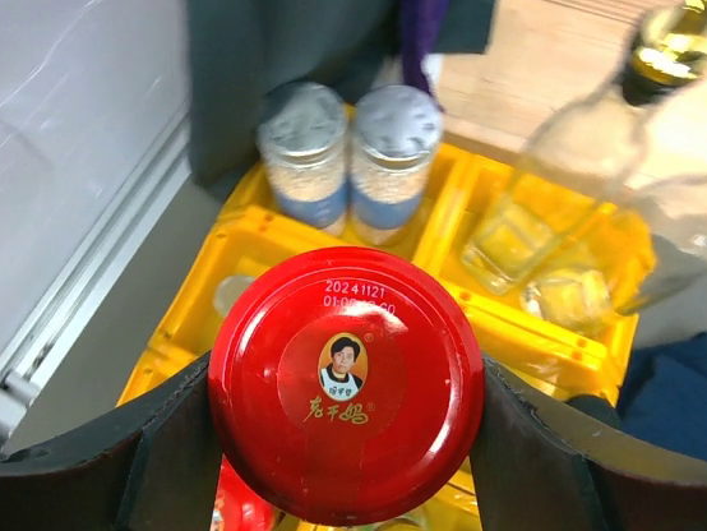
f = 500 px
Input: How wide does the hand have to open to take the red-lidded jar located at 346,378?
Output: roughly 64 millimetres
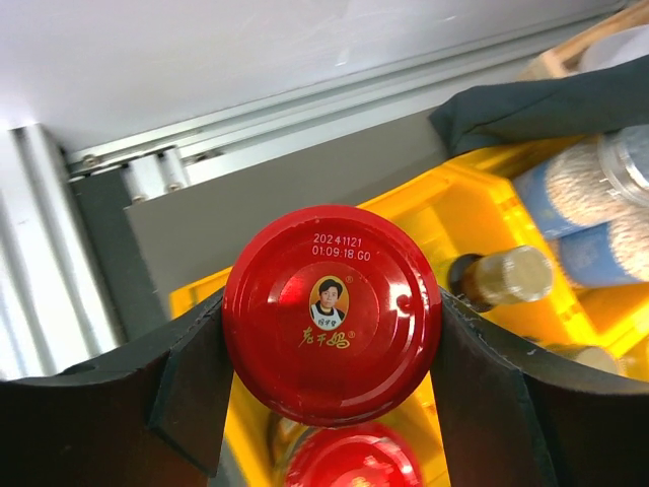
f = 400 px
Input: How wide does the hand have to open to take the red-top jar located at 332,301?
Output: roughly 64 millimetres
